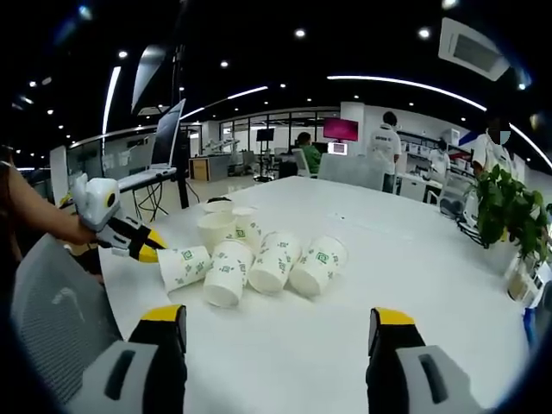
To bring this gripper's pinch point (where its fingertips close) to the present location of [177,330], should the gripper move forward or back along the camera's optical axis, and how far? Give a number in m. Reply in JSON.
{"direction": "back", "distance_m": 0.057}

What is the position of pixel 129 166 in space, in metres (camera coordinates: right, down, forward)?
(-4.599, -1.698, 4.166)

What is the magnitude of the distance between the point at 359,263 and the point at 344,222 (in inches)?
8.13

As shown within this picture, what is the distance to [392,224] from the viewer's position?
1.694 feet

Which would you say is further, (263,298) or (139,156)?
(139,156)

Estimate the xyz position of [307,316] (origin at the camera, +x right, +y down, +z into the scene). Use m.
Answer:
(0.043, 0.132, 0.223)

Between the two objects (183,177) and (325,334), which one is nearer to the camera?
(325,334)

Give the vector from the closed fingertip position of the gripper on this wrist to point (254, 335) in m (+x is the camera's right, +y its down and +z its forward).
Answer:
(-0.039, 0.087, 0.067)

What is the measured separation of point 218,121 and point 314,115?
9.989 feet

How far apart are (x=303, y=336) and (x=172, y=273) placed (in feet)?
0.648

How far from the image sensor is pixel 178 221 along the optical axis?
0.520 meters

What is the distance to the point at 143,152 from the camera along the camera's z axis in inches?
170.56

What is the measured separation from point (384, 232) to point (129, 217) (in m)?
0.615

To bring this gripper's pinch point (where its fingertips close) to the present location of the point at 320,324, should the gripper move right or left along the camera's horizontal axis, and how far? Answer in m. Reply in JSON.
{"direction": "right", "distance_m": 0.047}

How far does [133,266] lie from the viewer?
0.292 meters

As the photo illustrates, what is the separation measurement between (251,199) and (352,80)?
13.218 feet

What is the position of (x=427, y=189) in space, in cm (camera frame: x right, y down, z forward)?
(222.1, -46.6, 197.5)

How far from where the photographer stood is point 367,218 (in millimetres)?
558

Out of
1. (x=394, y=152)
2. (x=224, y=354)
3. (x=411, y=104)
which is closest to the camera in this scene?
(x=224, y=354)

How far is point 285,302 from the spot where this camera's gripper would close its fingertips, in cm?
13.8

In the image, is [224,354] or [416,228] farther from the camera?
[416,228]

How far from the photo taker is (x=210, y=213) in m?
0.360

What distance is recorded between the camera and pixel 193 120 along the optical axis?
4.813 metres

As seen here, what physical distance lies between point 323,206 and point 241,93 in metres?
4.561

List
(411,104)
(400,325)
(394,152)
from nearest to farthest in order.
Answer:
1. (400,325)
2. (394,152)
3. (411,104)

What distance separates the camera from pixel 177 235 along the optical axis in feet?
1.412

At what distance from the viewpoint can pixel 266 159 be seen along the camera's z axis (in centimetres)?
469.8
